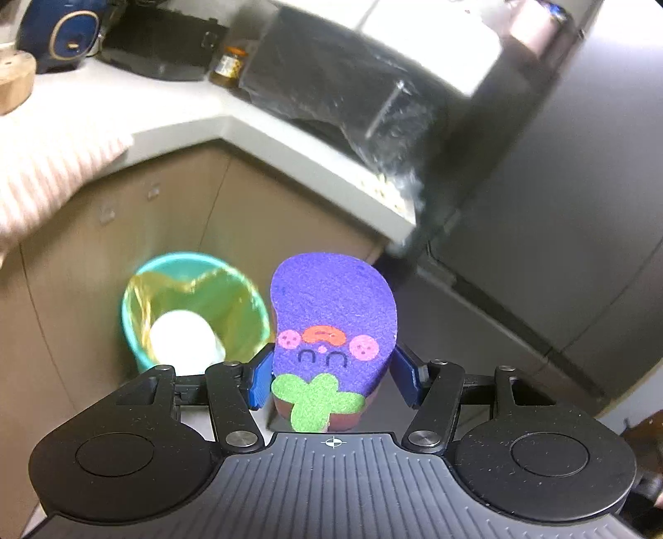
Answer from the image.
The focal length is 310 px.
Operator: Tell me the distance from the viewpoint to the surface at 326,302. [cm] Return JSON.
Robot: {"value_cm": 12.4}
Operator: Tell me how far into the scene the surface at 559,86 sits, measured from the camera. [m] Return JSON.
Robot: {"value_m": 0.315}
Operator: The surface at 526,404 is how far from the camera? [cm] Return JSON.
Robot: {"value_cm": 7.1}
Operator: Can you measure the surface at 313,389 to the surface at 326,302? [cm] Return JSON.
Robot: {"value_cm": 3.5}
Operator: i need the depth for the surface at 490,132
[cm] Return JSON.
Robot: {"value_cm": 47.3}
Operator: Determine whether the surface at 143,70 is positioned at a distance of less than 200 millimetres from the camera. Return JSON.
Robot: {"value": false}
